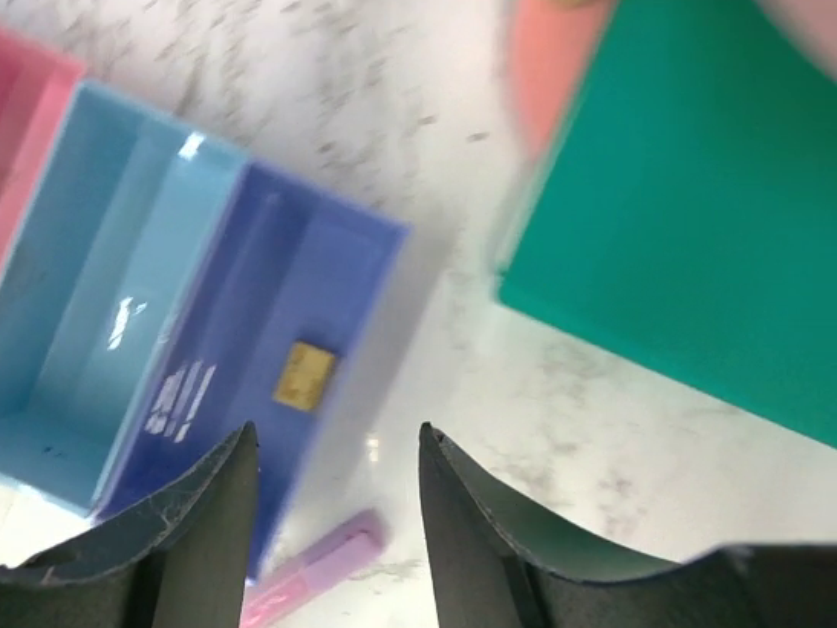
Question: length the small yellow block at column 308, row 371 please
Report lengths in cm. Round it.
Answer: Roughly 3 centimeters.

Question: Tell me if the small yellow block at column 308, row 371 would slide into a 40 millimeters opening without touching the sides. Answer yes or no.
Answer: Yes.

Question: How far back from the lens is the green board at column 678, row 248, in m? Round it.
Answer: Roughly 0.28 meters.

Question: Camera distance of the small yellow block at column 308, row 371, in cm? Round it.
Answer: Roughly 31 centimeters.

